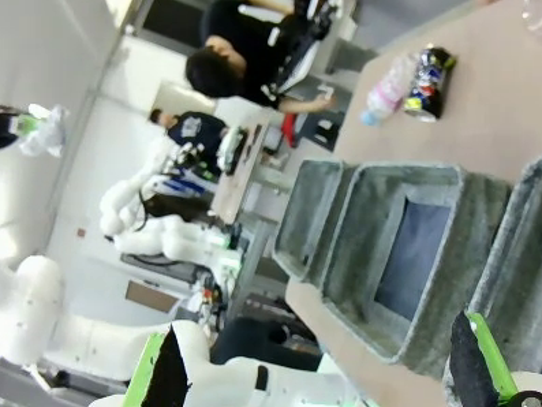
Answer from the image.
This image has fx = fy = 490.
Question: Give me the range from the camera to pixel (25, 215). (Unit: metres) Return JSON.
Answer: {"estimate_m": 4.45}

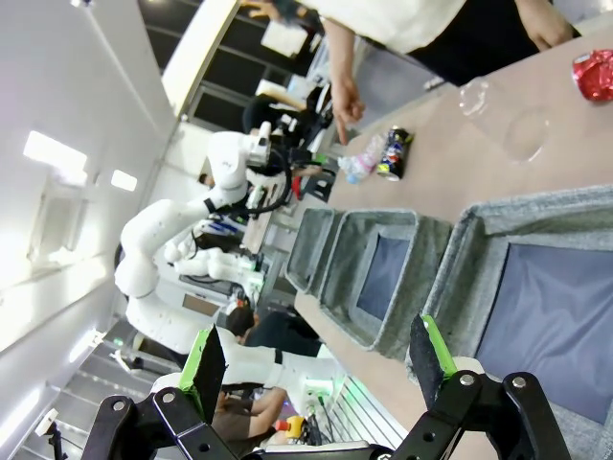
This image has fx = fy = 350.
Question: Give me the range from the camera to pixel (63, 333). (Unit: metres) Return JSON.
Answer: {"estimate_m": 3.07}

